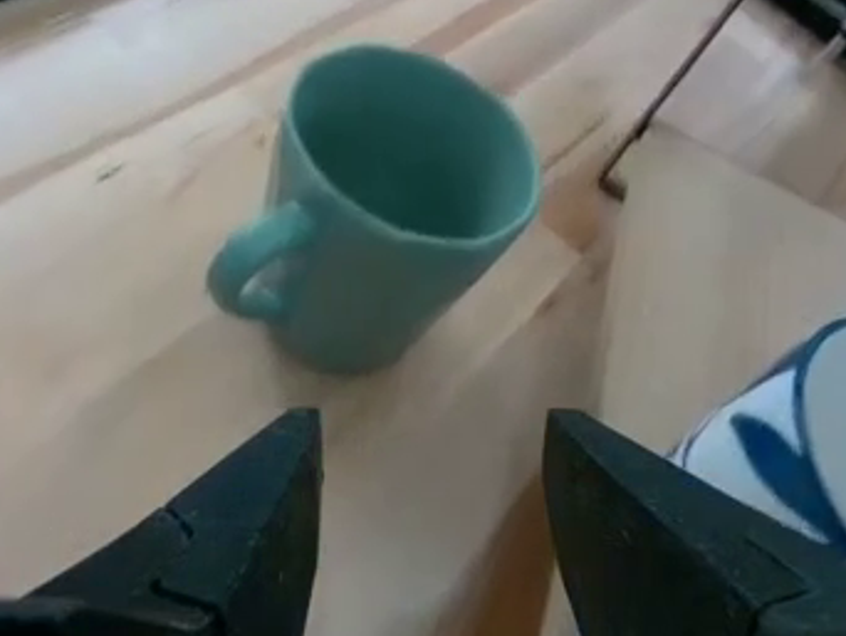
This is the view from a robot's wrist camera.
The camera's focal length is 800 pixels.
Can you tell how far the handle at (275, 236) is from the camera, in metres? About 0.240 m
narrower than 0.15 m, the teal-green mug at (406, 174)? Yes
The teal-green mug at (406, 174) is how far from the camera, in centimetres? About 31.9 cm
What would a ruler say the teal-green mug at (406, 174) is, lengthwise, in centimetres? About 12.0 cm
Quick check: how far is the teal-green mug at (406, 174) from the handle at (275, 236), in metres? About 0.096 m
